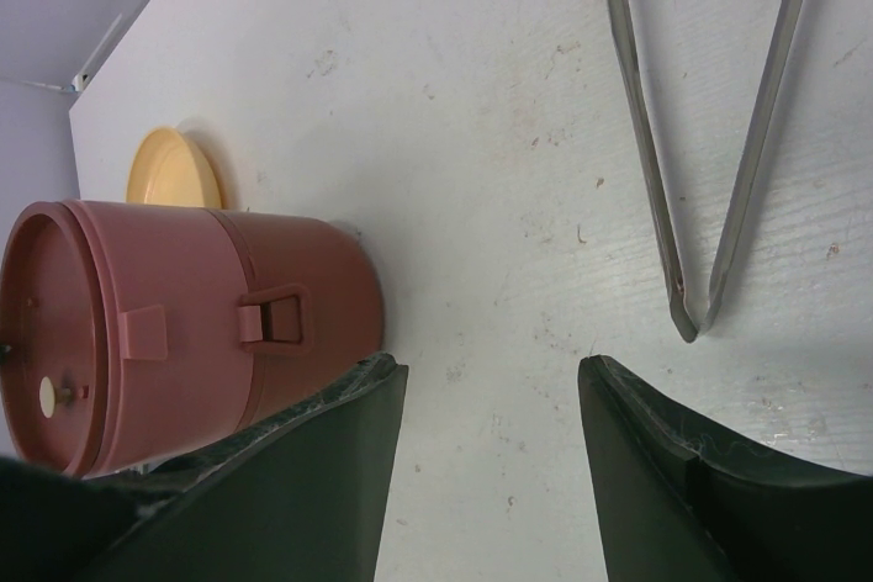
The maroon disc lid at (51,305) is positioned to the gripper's left.
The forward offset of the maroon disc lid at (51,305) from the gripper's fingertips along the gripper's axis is 0.106 metres.
